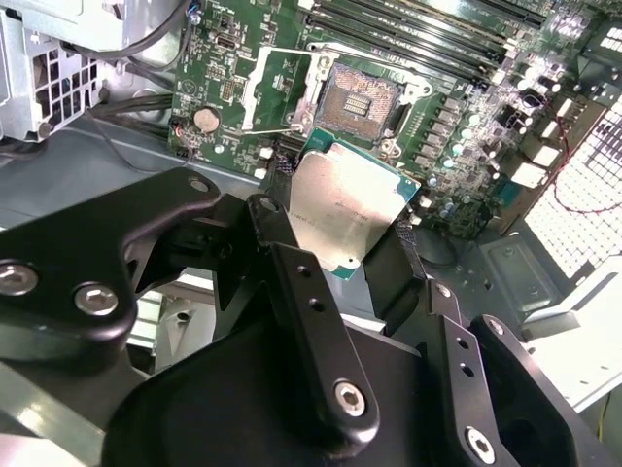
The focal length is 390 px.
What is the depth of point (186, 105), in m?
0.31
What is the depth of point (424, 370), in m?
0.09
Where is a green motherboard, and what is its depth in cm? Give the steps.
Location: (420, 83)
Edge pixels: (173, 119), (540, 119)
Span in pixels = 540 − 173 = 367 px
Physical span ≈ 29.9 cm
Distance from the camera = focal length × physical span / span in pixels = 390 × 29.9 / 367 = 31.8 cm
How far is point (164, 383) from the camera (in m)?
0.06
